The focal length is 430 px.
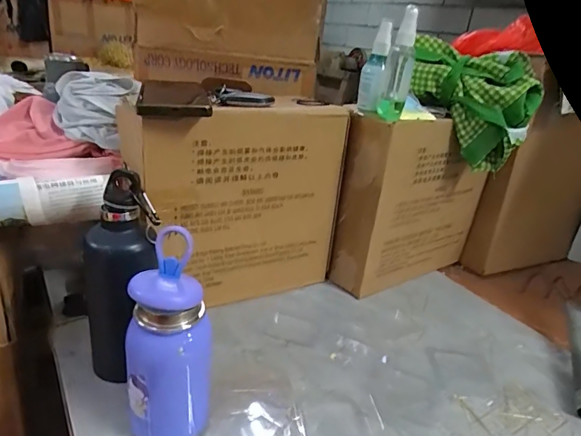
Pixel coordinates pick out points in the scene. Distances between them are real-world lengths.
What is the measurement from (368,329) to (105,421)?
0.344 meters

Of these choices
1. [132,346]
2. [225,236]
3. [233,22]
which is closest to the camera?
[132,346]

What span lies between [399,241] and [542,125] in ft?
1.039

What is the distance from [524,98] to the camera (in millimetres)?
592

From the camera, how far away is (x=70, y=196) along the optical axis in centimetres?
46.0

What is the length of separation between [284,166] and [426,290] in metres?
0.336

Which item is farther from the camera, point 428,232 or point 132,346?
point 428,232

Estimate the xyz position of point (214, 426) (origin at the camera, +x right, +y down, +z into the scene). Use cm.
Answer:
(-7.4, 20.3, 41.9)

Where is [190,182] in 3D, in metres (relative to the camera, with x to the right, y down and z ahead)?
(-0.123, -0.044, 0.528)

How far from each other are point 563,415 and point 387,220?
1.030ft

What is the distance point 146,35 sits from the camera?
751 mm

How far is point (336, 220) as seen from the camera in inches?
26.88

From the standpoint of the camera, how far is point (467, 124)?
2.054 feet

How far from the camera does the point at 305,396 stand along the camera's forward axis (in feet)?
1.537

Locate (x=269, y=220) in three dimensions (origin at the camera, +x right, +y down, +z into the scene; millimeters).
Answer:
(-30, 3, 604)

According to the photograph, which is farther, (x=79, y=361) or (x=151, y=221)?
(x=79, y=361)

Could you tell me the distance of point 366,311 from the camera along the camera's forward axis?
2.106 feet

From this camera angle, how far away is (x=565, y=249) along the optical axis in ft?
3.018

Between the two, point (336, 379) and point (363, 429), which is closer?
point (363, 429)

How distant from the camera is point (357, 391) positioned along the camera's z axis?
489 millimetres

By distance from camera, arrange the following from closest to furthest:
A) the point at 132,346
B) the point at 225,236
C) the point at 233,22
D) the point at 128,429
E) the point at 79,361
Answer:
the point at 132,346
the point at 128,429
the point at 79,361
the point at 225,236
the point at 233,22

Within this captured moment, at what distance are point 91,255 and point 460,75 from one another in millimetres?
547

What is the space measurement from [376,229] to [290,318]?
178 millimetres
